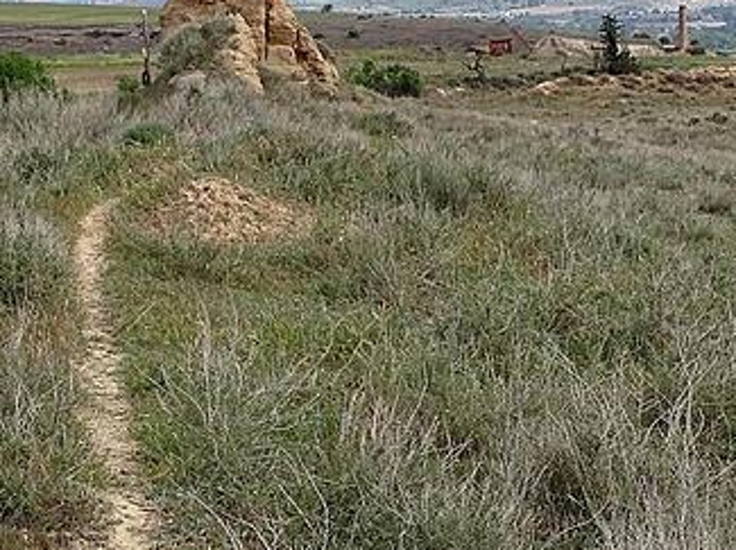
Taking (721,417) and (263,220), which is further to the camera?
(263,220)

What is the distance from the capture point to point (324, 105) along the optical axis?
80.2 feet

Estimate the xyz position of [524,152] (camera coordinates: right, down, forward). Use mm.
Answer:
(2342, -1831, 22322)

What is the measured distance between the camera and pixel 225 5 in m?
27.9

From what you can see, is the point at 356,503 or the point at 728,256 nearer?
the point at 356,503

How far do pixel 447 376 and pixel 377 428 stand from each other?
1561 millimetres

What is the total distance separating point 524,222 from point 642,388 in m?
5.80

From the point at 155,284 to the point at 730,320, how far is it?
4060mm

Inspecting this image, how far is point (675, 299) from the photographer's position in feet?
33.1

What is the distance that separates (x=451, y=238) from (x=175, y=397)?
5.55 metres

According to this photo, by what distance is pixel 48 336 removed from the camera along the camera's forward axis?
893 cm

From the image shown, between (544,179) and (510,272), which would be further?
(544,179)

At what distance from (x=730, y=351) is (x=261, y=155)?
837 cm

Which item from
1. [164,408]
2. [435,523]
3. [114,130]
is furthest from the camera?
[114,130]

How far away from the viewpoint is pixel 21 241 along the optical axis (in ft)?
32.7

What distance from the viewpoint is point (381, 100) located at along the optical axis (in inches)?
1289

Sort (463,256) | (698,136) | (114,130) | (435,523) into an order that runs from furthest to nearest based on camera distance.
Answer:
(698,136) → (114,130) → (463,256) → (435,523)

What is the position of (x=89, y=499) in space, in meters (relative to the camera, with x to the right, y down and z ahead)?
(-1.16, 0.93, 6.21)

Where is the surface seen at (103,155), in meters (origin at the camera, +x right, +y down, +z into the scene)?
(-2.60, -1.18, 14.64)

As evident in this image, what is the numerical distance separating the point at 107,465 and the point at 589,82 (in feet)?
155

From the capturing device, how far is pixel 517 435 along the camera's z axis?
21.6 feet

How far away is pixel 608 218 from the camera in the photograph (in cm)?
1404

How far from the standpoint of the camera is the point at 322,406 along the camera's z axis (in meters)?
7.44
